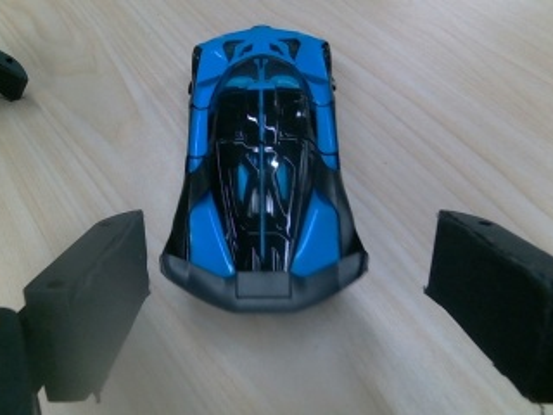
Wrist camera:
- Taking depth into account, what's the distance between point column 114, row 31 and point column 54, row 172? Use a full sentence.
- The distance separating point column 114, row 31 and point column 54, row 172 is roughly 100 millimeters.
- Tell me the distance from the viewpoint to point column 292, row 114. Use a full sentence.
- Measured from the camera, point column 292, row 114 is 152 millimeters away.
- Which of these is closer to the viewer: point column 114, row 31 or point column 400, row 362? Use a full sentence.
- Of point column 114, row 31 and point column 400, row 362, the camera is closer to point column 400, row 362.
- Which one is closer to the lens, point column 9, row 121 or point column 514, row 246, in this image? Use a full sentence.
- Looking at point column 9, row 121 and point column 514, row 246, the camera sits closer to point column 514, row 246.
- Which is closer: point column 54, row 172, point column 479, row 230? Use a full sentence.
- Of the two, point column 54, row 172 and point column 479, row 230, the one nearest the camera is point column 479, row 230.
